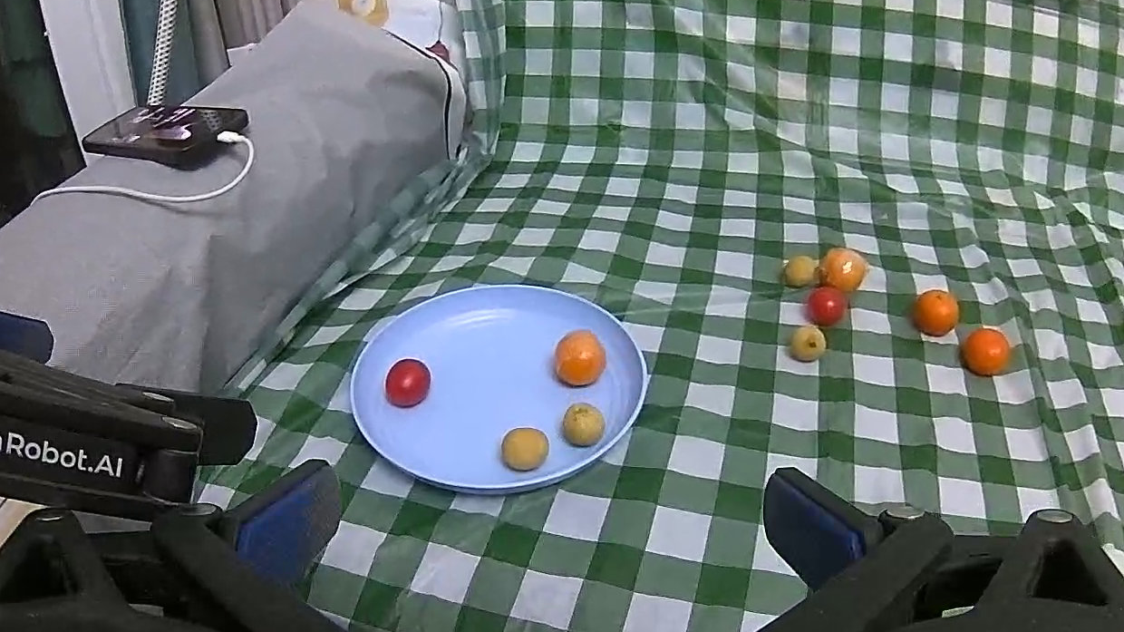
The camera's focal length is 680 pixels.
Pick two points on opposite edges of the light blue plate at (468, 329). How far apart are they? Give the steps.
Real size ≈ 19.6 cm
Edges: (350, 389), (646, 389)
Apparent size = 646 - 350 = 296 px
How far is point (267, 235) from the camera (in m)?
0.477
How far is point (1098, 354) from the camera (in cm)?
44.1
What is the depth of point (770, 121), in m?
0.697
